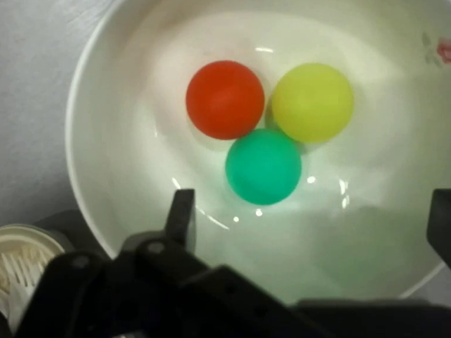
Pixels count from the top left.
**Question:** Turning the camera which way, left or right, would succeed in moving the round white bowl at <443, 140> toward the centre of the frame?
A. left B. right
**Answer:** B. right

**Question:** Would the claim 'the orange-red ball at <225, 99> sits to the left of the yellow ball at <312, 103> from the camera's view' be a mistake?
A. yes B. no
**Answer:** B. no

**Question:** After turning this image 90 degrees to the right, is the round white bowl at <443, 140> in the bottom or top half?
A. bottom B. top
**Answer:** A. bottom

